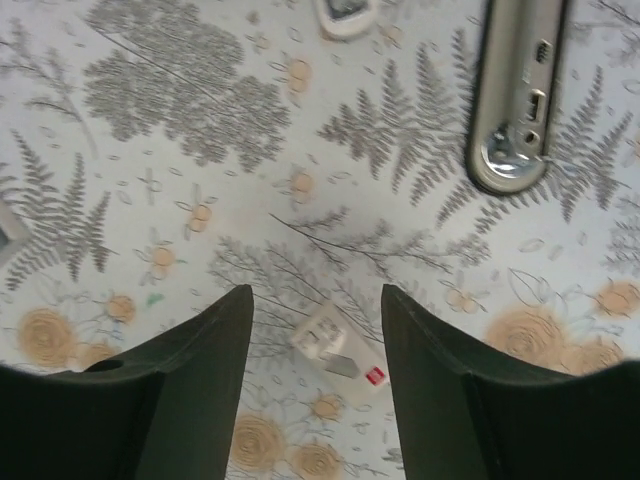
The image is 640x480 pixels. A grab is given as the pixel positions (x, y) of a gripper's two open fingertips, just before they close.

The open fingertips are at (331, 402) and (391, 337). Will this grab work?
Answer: Yes

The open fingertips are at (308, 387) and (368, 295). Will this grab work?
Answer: Yes

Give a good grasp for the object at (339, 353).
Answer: [[309, 376], [377, 321]]

